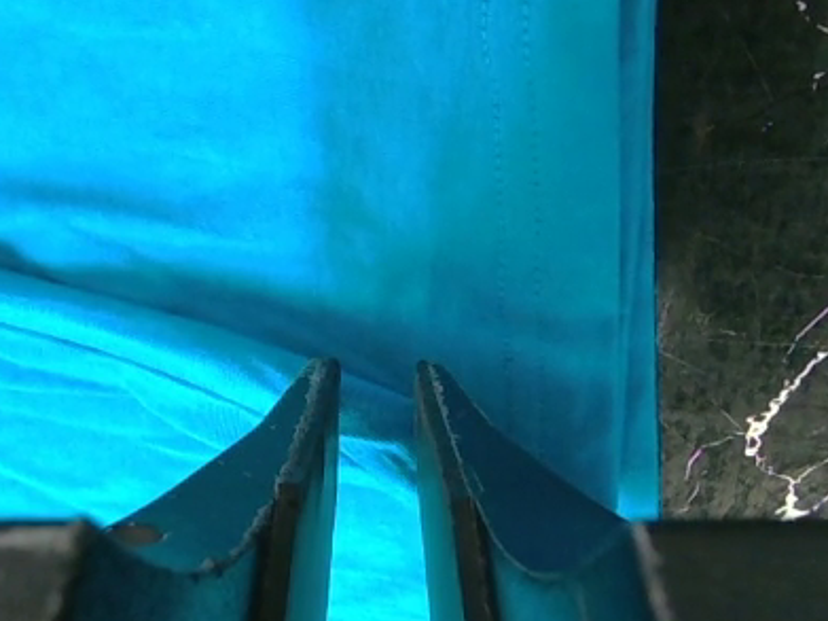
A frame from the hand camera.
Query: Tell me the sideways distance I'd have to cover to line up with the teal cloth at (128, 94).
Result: Around 4.6 cm to the left.
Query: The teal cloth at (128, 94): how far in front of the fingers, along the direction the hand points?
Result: It's 4.5 cm.
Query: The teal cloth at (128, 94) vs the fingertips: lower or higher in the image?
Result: In the image, the teal cloth at (128, 94) appears higher than the fingertips.
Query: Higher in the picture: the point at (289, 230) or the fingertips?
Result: The point at (289, 230) is higher in the picture.
